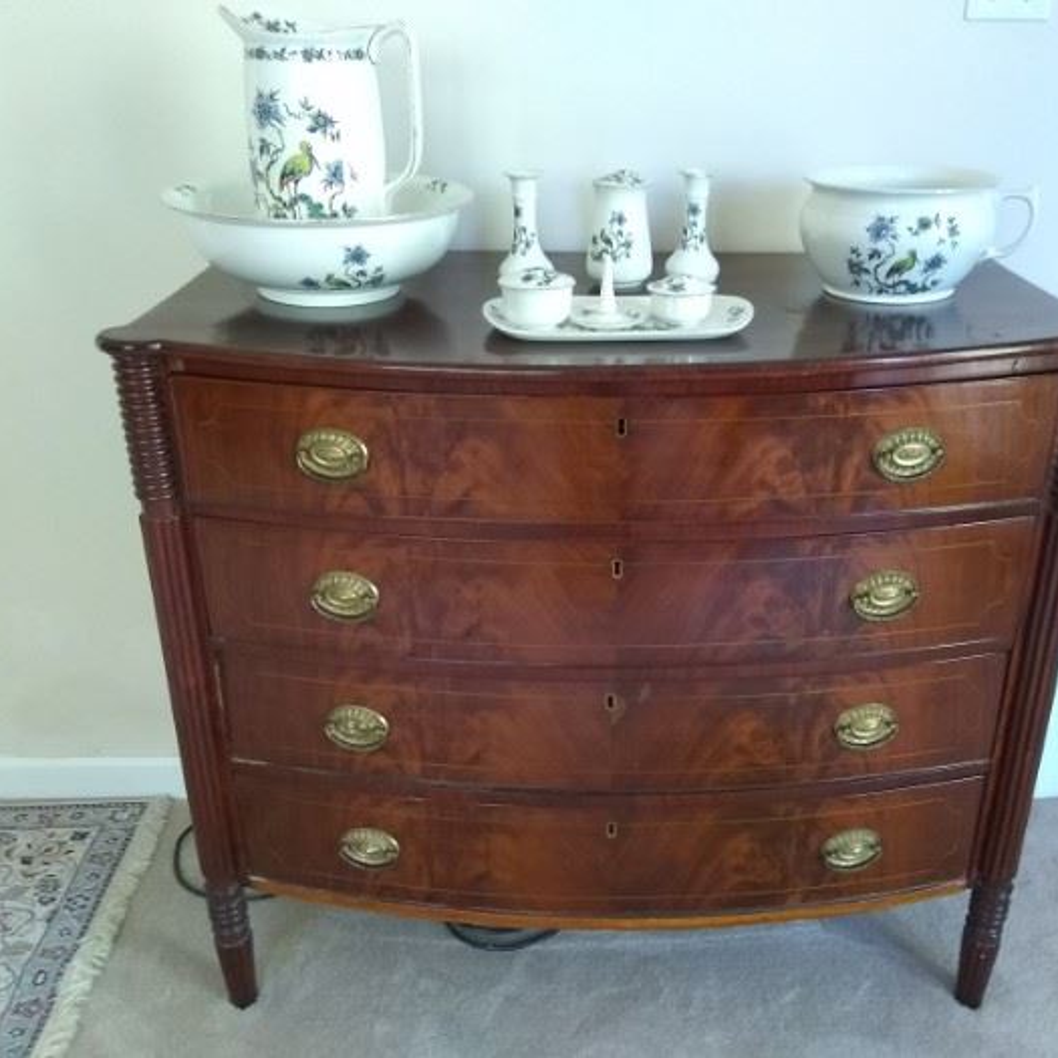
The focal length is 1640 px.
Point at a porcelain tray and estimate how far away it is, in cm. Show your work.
Pixel: (637, 329)
Endpoints: (488, 323), (754, 317)
Span in pixels = sqrt((754 - 488)^2 + (323 - 317)^2) = 266 px
Real span: about 29.9 cm
Depth = focal length * real span / span in pixels = 1640 * 29.9 / 266 = 184.3 cm
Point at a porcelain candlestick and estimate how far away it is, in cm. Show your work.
Pixel: (694, 232)
Endpoints: (694, 279), (696, 170)
Span in pixels = sqrt((696 - 694)^2 + (279 - 170)^2) = 109 px
Real span: about 13.3 cm
Depth = focal length * real span / span in pixels = 1640 * 13.3 / 109 = 200.1 cm
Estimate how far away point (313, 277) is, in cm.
187.5
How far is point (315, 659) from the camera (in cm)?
191.6
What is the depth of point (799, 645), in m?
1.90
